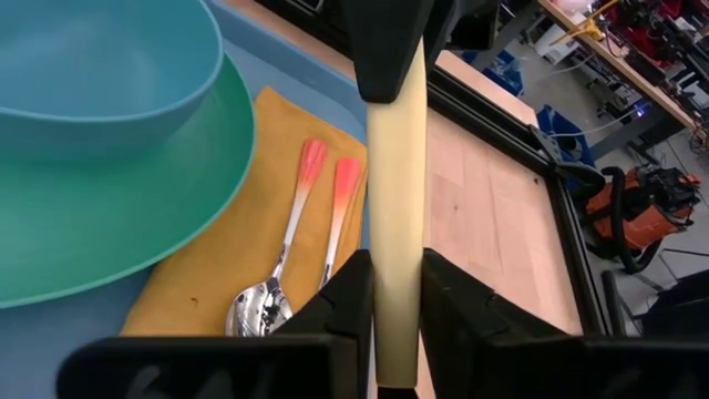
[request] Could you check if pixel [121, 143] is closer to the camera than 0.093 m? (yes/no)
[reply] no
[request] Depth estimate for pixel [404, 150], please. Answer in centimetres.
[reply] Roughly 8.7 cm.
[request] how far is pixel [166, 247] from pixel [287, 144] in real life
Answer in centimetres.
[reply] Roughly 13.7 cm.
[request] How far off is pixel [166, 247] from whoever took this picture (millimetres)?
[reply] Around 186 mm.
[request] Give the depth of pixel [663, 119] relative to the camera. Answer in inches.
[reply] The depth is 93.1 in.
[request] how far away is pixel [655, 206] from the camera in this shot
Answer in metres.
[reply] Estimated at 2.061 m.
